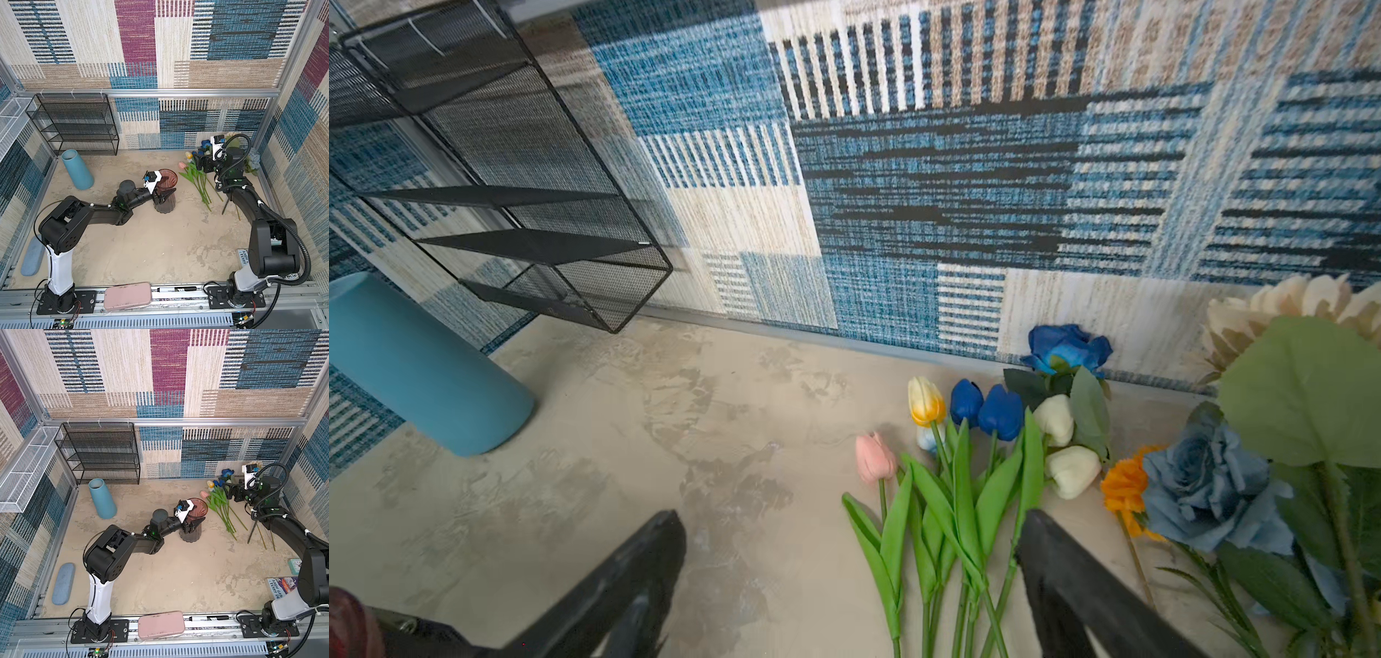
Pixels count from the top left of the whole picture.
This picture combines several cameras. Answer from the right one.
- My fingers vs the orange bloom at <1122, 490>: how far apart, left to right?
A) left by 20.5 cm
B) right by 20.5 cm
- B
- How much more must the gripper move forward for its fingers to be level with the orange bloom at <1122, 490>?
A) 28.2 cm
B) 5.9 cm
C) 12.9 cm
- C
